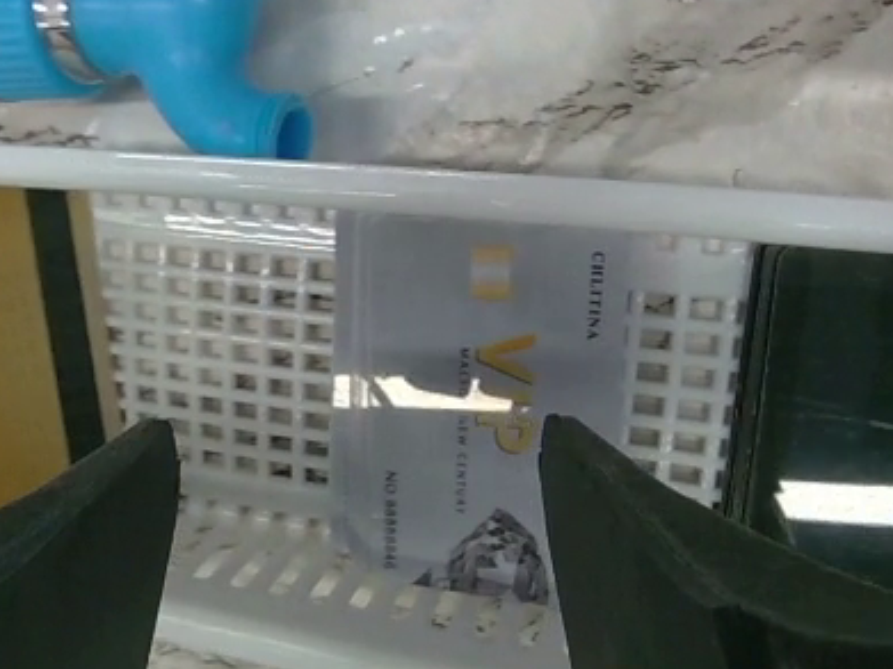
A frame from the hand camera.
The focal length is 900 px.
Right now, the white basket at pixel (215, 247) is 9 cm from the gripper tips.
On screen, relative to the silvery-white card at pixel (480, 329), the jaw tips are lower.
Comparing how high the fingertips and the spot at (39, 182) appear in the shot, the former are lower.
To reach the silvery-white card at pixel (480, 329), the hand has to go right.
